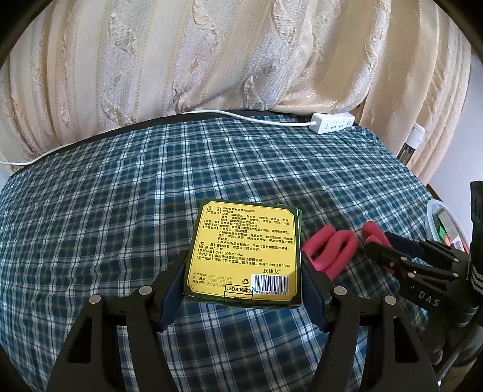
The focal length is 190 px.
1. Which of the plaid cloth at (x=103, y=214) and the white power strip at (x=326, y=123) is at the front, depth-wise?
plaid cloth
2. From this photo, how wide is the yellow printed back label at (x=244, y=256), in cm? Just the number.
5.9
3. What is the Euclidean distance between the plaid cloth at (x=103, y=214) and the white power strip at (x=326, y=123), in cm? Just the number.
45.8
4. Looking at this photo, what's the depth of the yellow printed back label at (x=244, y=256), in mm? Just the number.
100
